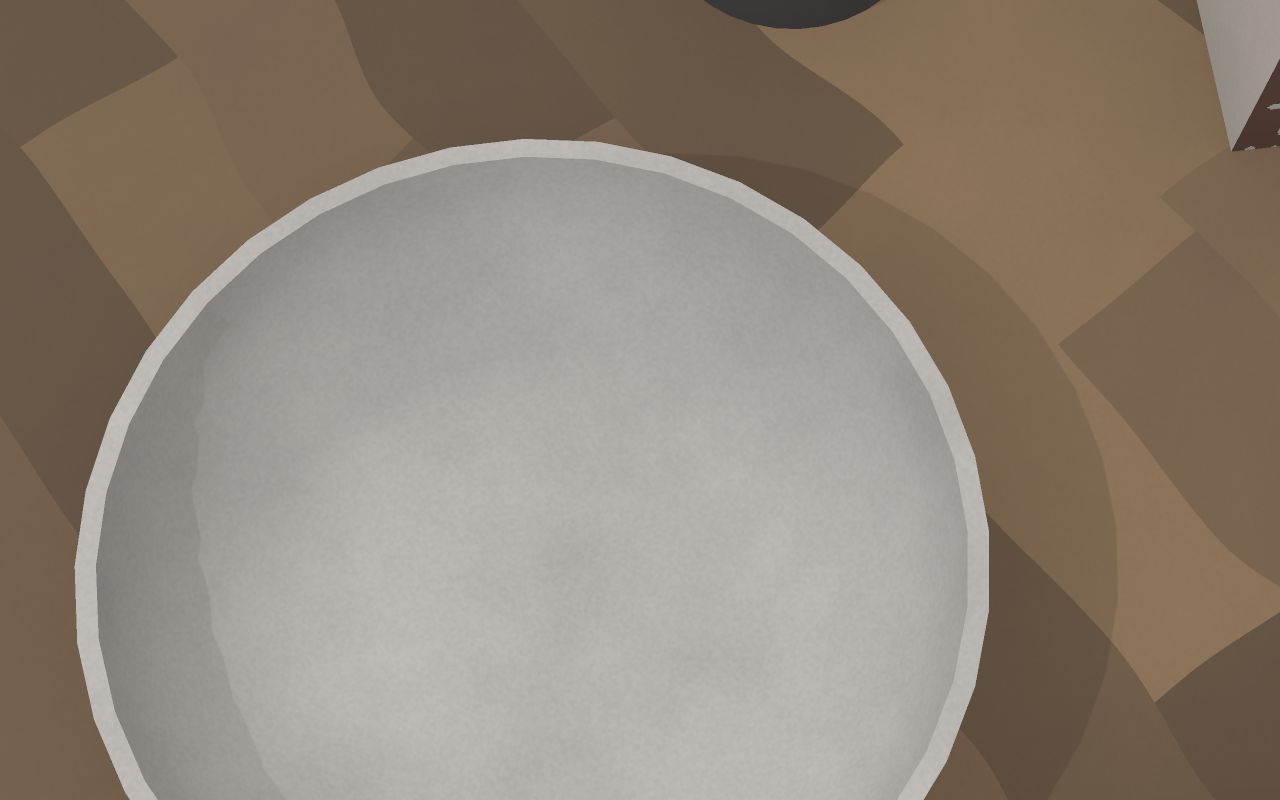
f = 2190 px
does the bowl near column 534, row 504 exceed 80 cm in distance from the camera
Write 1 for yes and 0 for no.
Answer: 0
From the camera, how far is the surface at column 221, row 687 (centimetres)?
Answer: 32.2 cm
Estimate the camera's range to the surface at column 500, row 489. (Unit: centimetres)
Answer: 34.1 cm
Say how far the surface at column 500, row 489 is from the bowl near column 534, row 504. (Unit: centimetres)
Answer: 0.6 cm
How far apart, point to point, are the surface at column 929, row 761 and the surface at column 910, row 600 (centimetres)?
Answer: 3.0 cm
